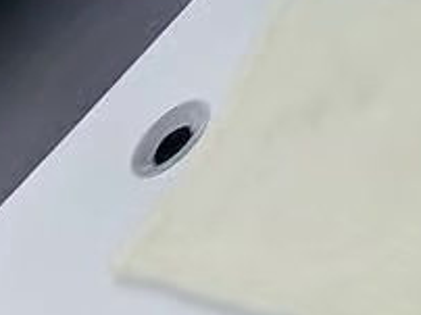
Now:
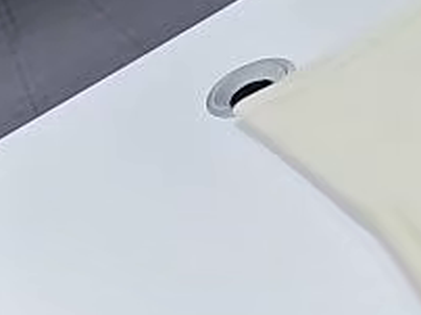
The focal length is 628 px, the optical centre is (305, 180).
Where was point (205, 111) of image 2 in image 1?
[133, 174]
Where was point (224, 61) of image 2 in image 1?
[143, 117]
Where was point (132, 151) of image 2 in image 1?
[75, 234]
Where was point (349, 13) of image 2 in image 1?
[248, 34]
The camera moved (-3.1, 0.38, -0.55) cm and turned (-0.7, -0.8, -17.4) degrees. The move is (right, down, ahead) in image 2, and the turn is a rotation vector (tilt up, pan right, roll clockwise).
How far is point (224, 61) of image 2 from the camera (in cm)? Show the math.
Same point in image 1: (143, 117)
Lens distortion: small
With the camera's turn undone = (143, 117) rotated by (0.7, 0.8, 17.4) degrees = (179, 65)
Parallax in x = 179 - 224 = -45 px
Pixels from centre = 179 - 305 = -126 px
Depth = (focal length × move right - pixels from centre × move ahead) / parallax = (628 × (-3.1) - (-126) × (-0.55)) / (-45) = (-1946.8 - 69.3) / (-45) = -2016.1 / (-45) = 44.8 cm
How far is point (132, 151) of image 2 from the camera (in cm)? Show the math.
Same point in image 1: (75, 234)
Lens distortion: small
With the camera's turn undone = (75, 234) rotated by (0.7, 0.8, 17.4) degrees = (80, 157)
Parallax in x = 80 - 132 = -52 px
Pixels from centre = 80 - 305 = -225 px
Depth = (focal length × move right - pixels from centre × move ahead) / parallax = (628 × (-3.1) - (-225) × (-0.55)) / (-52) = (-1946.8 - 123.75) / (-52) = -2070.55 / (-52) = 39.8 cm
